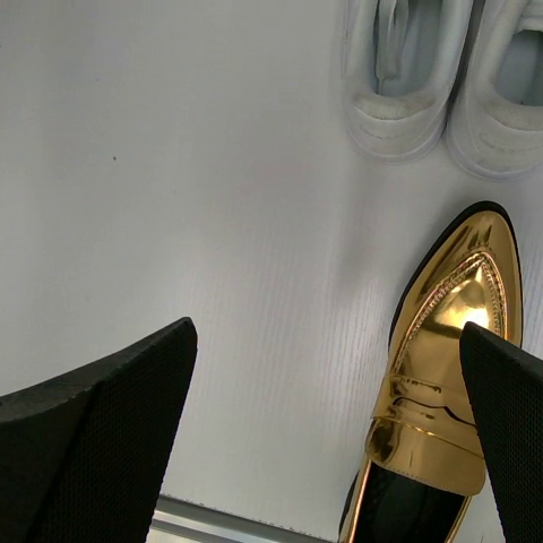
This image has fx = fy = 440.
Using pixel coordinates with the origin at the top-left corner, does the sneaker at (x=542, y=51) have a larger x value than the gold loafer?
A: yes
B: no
A
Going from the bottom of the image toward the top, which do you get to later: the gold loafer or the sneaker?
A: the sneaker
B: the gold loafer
A
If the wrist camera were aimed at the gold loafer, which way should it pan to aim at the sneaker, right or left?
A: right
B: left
A
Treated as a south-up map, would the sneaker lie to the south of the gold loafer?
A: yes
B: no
A
